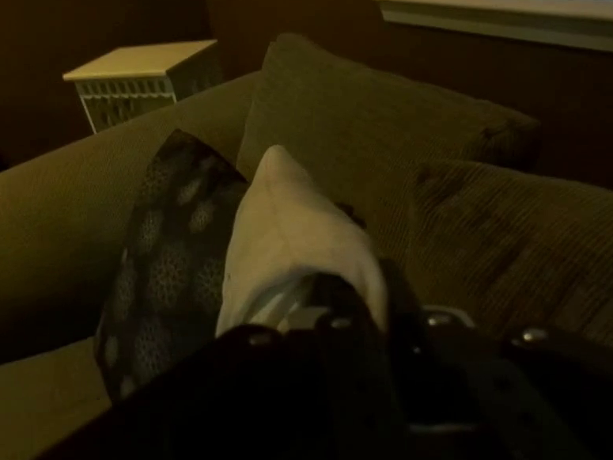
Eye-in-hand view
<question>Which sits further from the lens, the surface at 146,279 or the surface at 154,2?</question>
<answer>surface at 154,2</answer>
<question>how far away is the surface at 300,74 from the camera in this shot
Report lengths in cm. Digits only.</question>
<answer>95.1</answer>
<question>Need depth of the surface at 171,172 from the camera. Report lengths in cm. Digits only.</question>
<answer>99.1</answer>
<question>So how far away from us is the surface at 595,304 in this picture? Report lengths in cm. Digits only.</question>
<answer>43.4</answer>
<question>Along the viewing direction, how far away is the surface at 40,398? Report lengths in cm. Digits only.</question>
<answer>96.8</answer>
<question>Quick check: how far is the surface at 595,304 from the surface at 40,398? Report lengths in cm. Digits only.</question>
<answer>88.5</answer>
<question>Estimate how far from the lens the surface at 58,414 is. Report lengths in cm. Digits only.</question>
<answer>92.7</answer>
